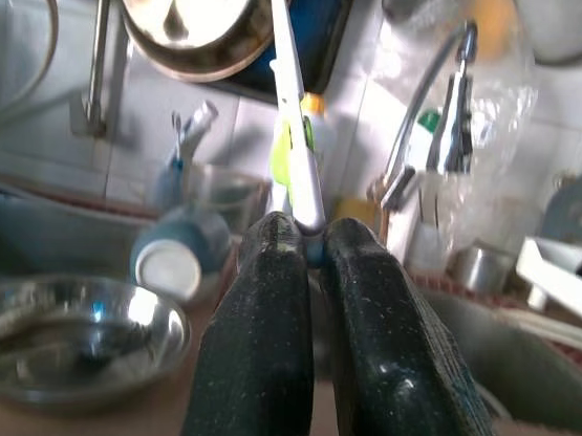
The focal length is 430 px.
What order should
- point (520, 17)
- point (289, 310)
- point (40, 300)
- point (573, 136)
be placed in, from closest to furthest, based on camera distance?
point (289, 310) → point (40, 300) → point (520, 17) → point (573, 136)

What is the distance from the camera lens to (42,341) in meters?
0.27

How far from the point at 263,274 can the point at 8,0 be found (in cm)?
78.3

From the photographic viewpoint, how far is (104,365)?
0.878 ft

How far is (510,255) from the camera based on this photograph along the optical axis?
2.145 feet

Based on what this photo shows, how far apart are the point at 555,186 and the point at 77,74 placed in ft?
2.59

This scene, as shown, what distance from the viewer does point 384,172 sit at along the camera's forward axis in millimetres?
682

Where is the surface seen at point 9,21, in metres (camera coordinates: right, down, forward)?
(-0.435, -0.305, 0.632)

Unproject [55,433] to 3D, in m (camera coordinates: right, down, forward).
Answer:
(-0.120, 0.109, 0.211)

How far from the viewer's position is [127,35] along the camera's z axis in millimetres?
639

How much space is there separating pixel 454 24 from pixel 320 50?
0.596 ft

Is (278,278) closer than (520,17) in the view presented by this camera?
Yes

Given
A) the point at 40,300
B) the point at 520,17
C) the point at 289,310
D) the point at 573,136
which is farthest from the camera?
the point at 573,136

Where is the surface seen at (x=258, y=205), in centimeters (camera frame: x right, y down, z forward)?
(-4.8, -1.7, 62.0)

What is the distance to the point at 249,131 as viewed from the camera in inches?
26.62

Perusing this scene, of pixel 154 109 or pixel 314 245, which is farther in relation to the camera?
pixel 154 109

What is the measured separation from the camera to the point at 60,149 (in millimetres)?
670

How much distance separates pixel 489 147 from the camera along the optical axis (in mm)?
581

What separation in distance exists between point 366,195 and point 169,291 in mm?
423

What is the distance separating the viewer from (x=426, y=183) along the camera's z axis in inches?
24.73

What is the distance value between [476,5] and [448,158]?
9.71 inches

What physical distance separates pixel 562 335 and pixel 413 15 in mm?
451

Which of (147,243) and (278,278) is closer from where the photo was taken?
(278,278)
